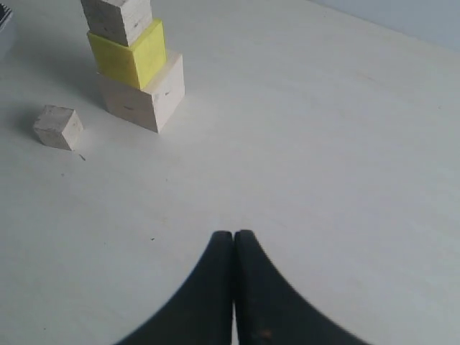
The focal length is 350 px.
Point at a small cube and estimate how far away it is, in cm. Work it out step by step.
Pixel: (58, 126)
Opposite edges: (54, 146), (62, 107)
Size in pixels = sqrt((62 - 54)^2 + (146 - 107)^2) = 40 px
Physical size: about 5.2 cm
Distance from the camera = focal length * physical size / size in pixels = 350 * 5.2 / 40 = 45.5 cm
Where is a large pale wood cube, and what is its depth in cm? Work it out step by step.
Pixel: (147, 107)
Opposite edges: (107, 109), (184, 84)
Size in pixels = sqrt((184 - 107)^2 + (109 - 84)^2) = 81 px
Physical size: about 11.4 cm
Distance from the camera = focal length * physical size / size in pixels = 350 * 11.4 / 81 = 49.3 cm
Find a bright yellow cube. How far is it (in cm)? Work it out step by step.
Pixel: (131, 65)
Opposite edges: (97, 63), (165, 50)
Size in pixels = sqrt((165 - 97)^2 + (63 - 50)^2) = 69 px
Physical size: about 8.2 cm
Distance from the camera = focal length * physical size / size in pixels = 350 * 8.2 / 69 = 41.6 cm
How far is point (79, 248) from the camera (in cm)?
41.0
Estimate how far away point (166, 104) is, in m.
0.486
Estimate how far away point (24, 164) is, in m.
0.464
